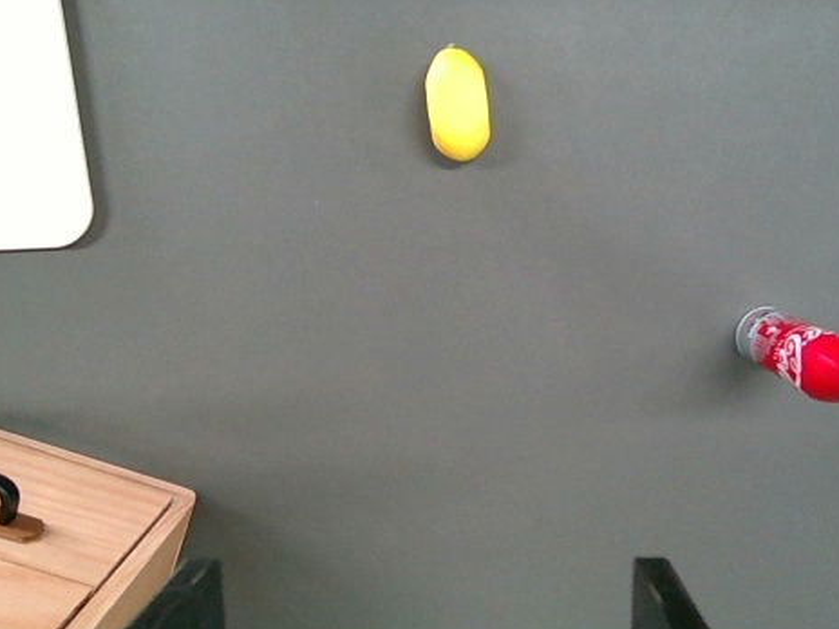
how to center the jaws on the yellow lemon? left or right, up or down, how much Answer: 0.4 centimetres to the right, then 17.7 centimetres up
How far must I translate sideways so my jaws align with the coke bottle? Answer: 26.4 centimetres to the right
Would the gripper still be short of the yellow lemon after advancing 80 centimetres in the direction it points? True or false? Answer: false
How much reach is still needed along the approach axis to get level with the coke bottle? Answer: roughly 33.9 centimetres
